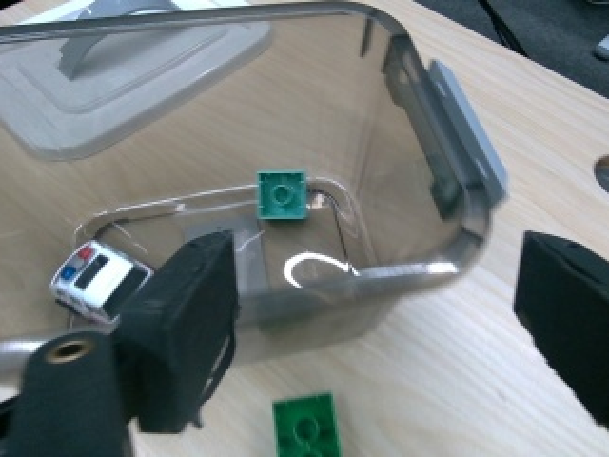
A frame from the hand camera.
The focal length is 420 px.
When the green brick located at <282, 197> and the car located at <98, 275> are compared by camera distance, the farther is the green brick.
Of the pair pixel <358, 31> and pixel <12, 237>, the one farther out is pixel <12, 237>.
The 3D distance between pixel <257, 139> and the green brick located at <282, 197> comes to 0.079 metres.
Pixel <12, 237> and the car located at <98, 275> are 0.109 metres apart.
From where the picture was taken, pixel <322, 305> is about 0.134 metres away.
